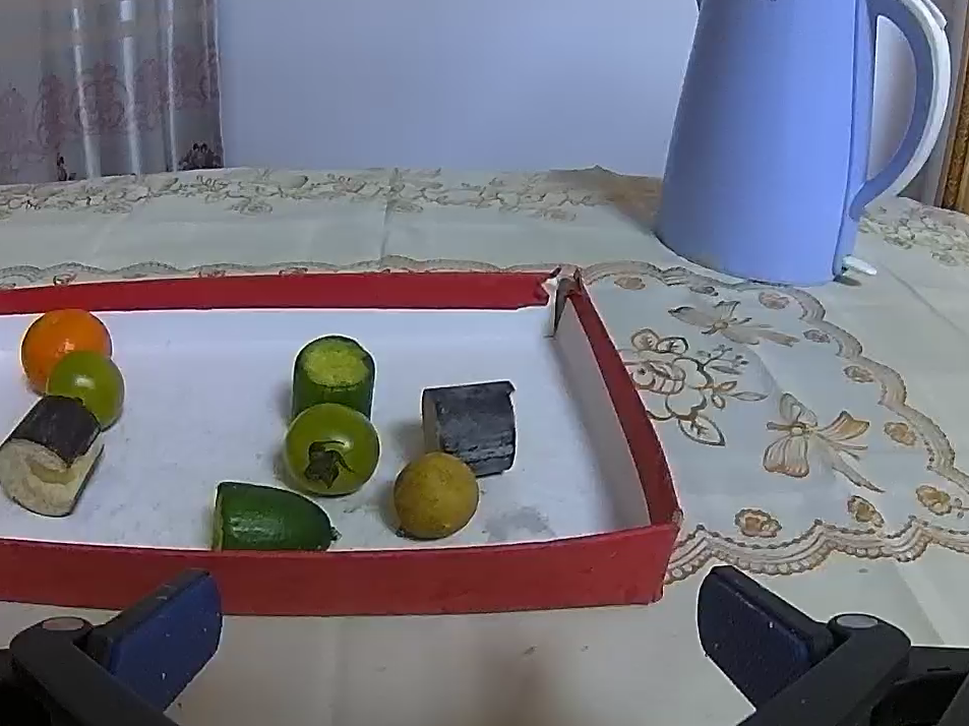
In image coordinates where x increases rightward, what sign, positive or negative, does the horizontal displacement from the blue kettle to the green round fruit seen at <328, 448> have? negative
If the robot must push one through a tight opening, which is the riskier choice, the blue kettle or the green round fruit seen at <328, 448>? the blue kettle
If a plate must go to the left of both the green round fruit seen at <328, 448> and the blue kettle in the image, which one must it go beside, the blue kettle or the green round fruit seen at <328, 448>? the green round fruit
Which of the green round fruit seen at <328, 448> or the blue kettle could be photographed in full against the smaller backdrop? the green round fruit
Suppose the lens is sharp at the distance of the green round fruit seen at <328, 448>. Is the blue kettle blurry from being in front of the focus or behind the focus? behind the focus
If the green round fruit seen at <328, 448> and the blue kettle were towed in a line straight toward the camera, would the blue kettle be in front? no
